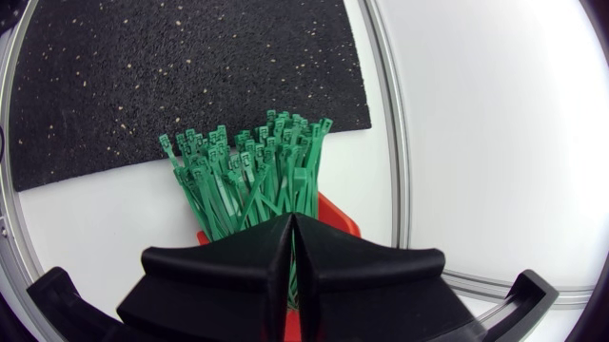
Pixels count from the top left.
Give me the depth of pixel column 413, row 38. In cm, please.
roughly 38.1 centimetres

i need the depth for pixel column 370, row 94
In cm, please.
roughly 42.1 centimetres

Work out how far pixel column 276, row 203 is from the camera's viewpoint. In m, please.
roughly 0.198 metres

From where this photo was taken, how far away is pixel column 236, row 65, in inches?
roughly 9.7 inches

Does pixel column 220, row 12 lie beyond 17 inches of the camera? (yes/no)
no

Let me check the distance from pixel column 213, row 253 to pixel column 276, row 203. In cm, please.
roughly 15.5 centimetres

